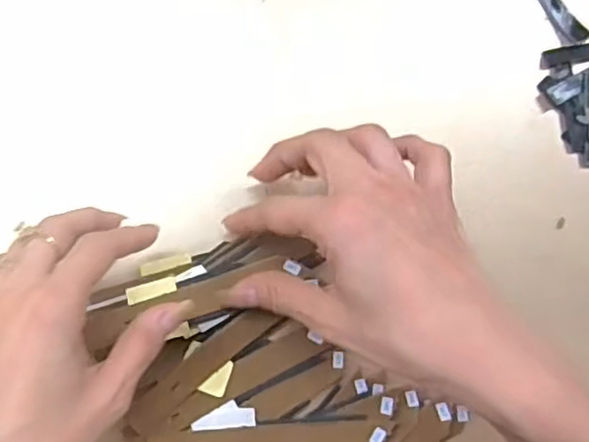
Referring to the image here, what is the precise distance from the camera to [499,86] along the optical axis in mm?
398

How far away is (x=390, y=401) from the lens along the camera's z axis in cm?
34.8

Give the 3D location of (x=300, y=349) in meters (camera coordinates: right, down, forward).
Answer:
(0.001, 0.069, 0.354)

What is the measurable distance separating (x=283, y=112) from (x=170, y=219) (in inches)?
3.46

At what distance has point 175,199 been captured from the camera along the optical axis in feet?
1.174

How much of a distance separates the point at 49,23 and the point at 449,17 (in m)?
0.231

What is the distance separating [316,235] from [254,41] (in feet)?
0.475

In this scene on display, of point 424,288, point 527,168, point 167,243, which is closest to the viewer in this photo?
point 424,288

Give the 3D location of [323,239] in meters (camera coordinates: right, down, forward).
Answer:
(0.010, 0.008, 0.277)

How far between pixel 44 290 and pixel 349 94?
20.9cm

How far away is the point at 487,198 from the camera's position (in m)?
0.390

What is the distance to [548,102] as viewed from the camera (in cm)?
40.0

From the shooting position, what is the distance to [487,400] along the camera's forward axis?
0.855 ft

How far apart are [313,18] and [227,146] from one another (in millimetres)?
90

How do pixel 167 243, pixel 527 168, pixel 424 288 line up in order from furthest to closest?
pixel 527 168 > pixel 167 243 > pixel 424 288

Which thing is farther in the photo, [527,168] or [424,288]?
[527,168]

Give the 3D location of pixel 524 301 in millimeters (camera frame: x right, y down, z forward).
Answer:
(121, 43, 387)

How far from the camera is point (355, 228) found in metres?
0.270

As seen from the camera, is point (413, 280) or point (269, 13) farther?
point (269, 13)

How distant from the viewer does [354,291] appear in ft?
0.895

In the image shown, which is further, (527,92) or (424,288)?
(527,92)

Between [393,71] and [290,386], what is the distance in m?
0.187

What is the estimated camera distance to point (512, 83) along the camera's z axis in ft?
1.311
